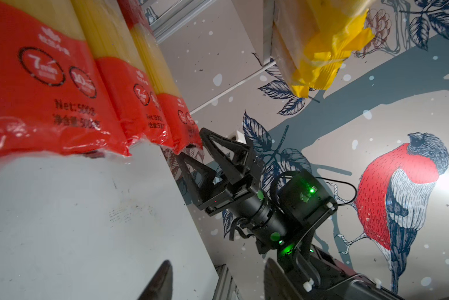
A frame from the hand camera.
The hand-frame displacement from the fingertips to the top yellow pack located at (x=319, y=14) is 60 mm right, 105 mm up and 70 mm forward.
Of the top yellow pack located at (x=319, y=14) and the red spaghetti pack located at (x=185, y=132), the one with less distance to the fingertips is the top yellow pack.
